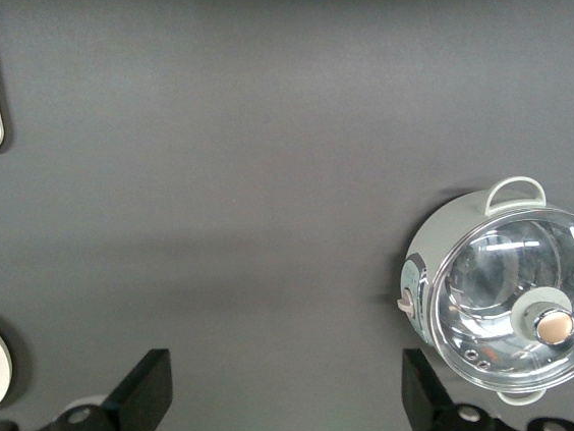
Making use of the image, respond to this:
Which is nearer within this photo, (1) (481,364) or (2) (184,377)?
(1) (481,364)

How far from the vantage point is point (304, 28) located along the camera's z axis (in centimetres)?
51.8

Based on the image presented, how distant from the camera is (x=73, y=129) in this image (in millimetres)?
561

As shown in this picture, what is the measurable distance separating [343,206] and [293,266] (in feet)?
0.388

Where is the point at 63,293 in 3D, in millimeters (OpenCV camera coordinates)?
(-347, 122, 621)

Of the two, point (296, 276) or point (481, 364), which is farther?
point (296, 276)

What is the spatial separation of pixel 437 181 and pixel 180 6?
41.9 centimetres

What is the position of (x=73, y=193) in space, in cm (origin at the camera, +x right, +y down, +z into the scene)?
(-30.8, -3.2, 58.2)

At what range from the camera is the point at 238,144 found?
0.557 meters

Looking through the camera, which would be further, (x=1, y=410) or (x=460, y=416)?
(x=1, y=410)

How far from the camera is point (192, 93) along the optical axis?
1.782 feet

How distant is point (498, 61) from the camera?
517mm

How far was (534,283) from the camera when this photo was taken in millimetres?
471

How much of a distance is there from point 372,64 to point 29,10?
453 millimetres

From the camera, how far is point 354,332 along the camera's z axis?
620mm

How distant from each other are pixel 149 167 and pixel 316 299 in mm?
314

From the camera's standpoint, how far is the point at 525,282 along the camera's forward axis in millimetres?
472
